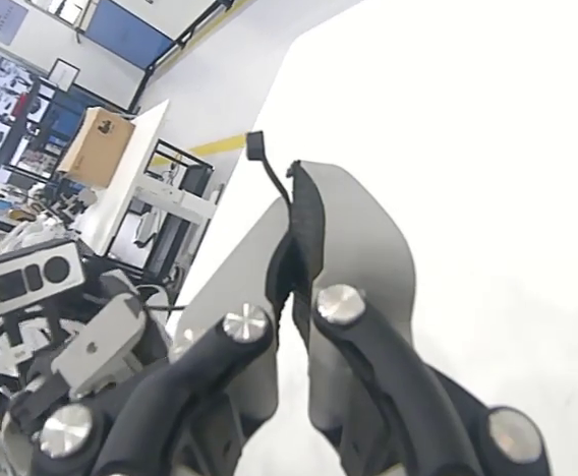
1. Tell me the distance from the viewpoint to the point at (187, 7).
3860 mm.
2. How far is the point at (402, 56) from where the picture was taken?
463 mm.
3. What depth would a depth sensor at the camera report for the point at (573, 149)?
280 mm.
4. is the camera less than 1000 mm away from the point at (303, 6)
Answer yes or no.
No.
5. Is distance camera to the point at (551, 20) smaller than 200 mm? Answer yes or no.
No.
6. If I'm looking through this camera, how far away is the point at (391, 142)?
429 mm.
